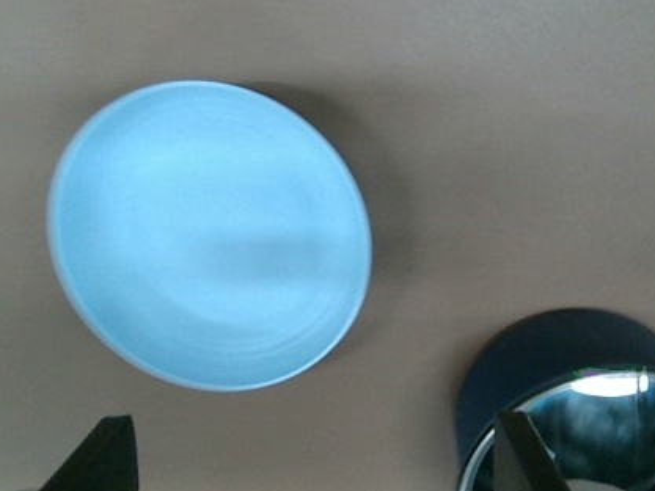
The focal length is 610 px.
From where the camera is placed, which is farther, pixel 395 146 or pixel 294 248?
pixel 294 248

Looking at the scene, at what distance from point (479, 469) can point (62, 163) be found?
29.8 cm

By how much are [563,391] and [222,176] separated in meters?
0.23

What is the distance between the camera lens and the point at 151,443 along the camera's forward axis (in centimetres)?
45.1

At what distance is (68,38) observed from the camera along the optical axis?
0.36 metres

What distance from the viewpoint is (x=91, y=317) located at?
40.2 centimetres

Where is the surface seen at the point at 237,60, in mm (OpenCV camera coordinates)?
(-53, -111, 359)

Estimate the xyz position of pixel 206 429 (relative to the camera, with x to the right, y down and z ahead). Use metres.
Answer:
(-0.085, 0.129, 0.442)

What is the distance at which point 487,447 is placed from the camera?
31.5 centimetres

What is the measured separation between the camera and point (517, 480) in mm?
125

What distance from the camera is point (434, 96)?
1.153 feet

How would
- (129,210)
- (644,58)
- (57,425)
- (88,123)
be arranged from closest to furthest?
1. (644,58)
2. (88,123)
3. (129,210)
4. (57,425)

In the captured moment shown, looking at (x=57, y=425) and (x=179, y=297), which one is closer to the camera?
(x=179, y=297)

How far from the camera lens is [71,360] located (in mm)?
437

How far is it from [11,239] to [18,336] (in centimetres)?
7.1

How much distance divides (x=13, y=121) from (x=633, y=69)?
0.38 metres

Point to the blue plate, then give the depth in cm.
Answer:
[208,236], 39.8 cm

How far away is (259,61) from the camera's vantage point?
1.173ft
